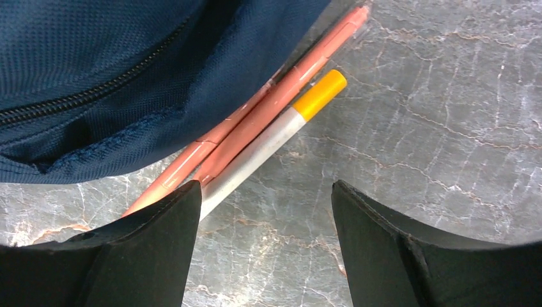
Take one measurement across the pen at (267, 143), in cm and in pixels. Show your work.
Actual size ≈ 1.3 cm
Endpoints: (259, 135), (275, 151)
Size in the image = √((275 - 259)² + (151 - 135)²) = 23 px
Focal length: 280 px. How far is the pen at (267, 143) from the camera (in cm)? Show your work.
Distance = focal length × actual size / size in the image = 280 × 1.3 / 23 = 15.8 cm
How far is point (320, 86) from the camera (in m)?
0.15
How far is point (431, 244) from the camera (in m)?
0.06
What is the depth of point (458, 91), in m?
0.16
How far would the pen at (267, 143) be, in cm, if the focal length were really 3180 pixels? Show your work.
Distance = focal length × actual size / size in the image = 3180 × 1.3 / 23 = 179.7 cm
